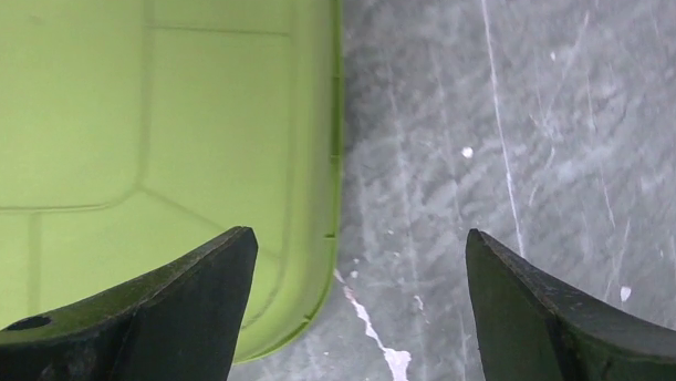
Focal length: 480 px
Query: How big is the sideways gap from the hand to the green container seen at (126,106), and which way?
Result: Left by 10.5 cm.
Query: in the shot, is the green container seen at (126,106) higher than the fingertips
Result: Yes.
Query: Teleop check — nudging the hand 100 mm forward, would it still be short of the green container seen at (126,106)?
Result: No.
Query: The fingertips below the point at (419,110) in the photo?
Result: Yes.
